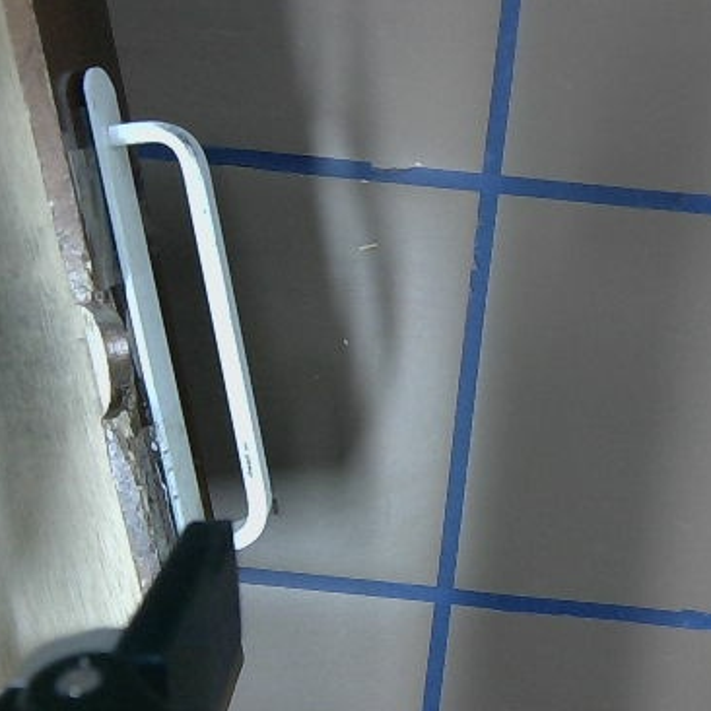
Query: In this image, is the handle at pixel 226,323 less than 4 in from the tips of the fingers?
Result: No
